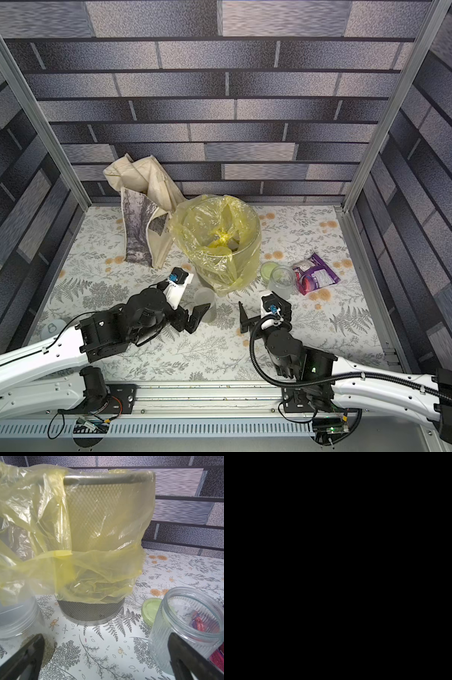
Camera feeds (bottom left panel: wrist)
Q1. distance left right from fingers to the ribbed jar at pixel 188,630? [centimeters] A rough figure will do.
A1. Right: 10cm

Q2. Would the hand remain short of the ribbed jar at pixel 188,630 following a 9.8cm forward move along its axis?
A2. No

